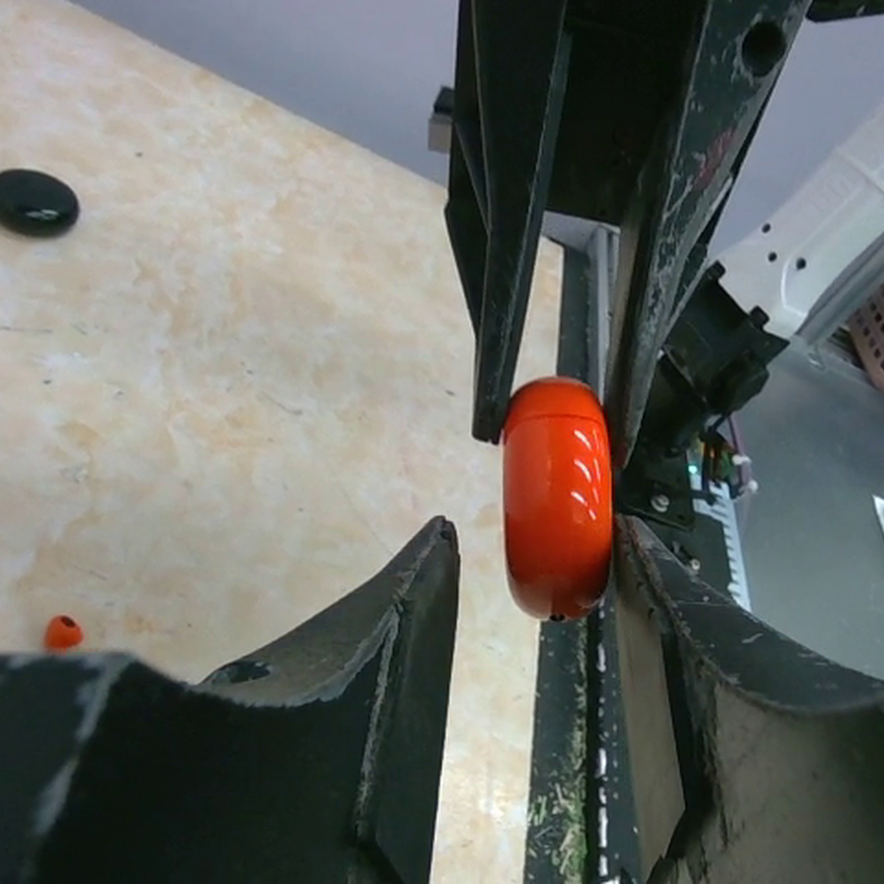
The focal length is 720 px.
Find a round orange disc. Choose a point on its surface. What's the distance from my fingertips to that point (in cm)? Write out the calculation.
Where the fingertips would meet: at (536, 536), depth ≈ 14.9 cm
Round orange disc: at (557, 474), depth ≈ 12.5 cm
Ahead = object depth - fingertip depth = 12.5 - 14.9 = -2.4 cm
Right of the fingertips ≈ 0.3 cm
Down from the fingertips ≈ -1.4 cm
Total distance = sqrt(ahead^2 + right^2 + down^2) = sqrt((-2.4)^2 + 0.3^2 + (-1.4)^2) = 2.8 cm
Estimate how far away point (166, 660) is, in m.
0.33
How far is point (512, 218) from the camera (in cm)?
13.2
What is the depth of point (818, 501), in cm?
66.5
